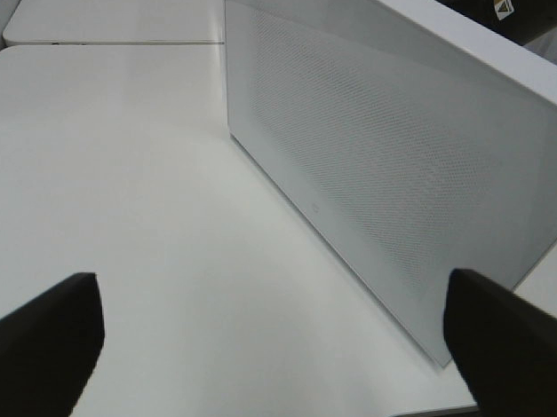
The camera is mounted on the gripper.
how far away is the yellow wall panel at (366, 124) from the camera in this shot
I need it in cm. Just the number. Not in view
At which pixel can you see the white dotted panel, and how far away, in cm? (393, 173), 31.2 centimeters
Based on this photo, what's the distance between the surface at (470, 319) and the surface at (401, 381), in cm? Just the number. 27.4
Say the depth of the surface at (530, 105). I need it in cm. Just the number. 21.1
